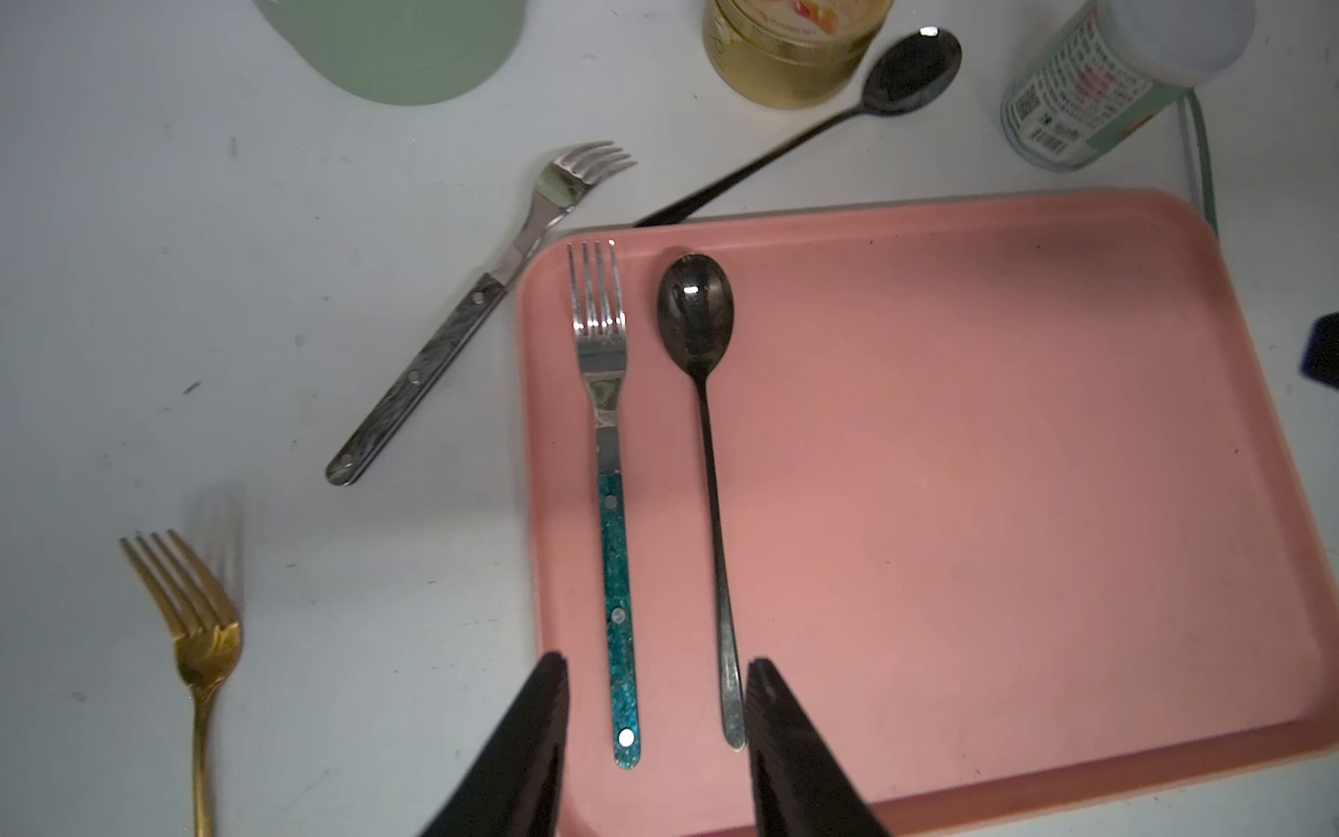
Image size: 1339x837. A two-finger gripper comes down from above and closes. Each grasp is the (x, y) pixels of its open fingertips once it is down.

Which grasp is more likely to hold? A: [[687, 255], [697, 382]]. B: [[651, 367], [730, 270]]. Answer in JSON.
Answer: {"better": "B", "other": "slips"}

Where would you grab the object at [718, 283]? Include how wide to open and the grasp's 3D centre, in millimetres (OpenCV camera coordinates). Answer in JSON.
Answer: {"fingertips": [[623, 308], [757, 348]], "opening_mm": 70, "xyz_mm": [15, -38, 237]}

